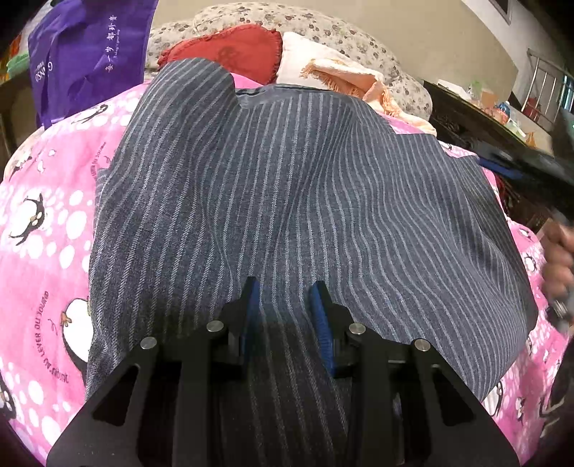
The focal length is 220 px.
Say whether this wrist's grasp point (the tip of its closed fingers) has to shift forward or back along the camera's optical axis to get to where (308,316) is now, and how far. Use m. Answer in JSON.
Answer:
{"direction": "back", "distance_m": 0.021}

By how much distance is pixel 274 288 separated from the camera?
0.406 ft

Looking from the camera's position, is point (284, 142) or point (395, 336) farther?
point (284, 142)

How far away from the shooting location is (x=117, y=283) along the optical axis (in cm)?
7.5

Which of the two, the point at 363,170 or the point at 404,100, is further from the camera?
the point at 404,100

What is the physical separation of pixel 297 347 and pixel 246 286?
0.128 ft

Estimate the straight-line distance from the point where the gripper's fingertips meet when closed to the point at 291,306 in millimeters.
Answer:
16

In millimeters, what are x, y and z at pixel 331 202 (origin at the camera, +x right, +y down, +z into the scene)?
(35, -24, 158)

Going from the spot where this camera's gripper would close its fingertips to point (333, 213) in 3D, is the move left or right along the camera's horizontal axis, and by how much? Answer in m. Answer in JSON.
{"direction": "right", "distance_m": 0.035}

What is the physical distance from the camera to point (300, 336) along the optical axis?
0.324ft

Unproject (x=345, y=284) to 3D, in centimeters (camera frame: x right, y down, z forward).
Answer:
(3.7, 3.0, 12.8)

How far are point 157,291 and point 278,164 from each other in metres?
0.108

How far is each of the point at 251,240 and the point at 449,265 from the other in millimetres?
148

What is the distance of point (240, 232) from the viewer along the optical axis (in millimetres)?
130

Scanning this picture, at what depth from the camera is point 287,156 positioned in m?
0.146

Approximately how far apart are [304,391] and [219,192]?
0.386ft

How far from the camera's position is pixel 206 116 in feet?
0.454

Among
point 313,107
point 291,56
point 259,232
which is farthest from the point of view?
point 291,56

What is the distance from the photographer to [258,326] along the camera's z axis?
0.328 feet

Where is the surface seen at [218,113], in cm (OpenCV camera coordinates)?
(-5.0, -9.3, 14.6)

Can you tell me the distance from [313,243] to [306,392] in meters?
0.090

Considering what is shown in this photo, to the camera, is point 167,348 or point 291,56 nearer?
point 167,348

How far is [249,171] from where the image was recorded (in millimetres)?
141

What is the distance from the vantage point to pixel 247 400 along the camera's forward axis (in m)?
0.071

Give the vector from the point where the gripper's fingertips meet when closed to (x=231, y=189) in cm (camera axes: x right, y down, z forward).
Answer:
(-3.2, -6.3, 0.4)

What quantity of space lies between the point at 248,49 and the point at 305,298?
29.10 inches

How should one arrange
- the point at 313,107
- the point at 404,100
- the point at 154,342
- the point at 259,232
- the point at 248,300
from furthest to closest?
1. the point at 404,100
2. the point at 313,107
3. the point at 259,232
4. the point at 248,300
5. the point at 154,342
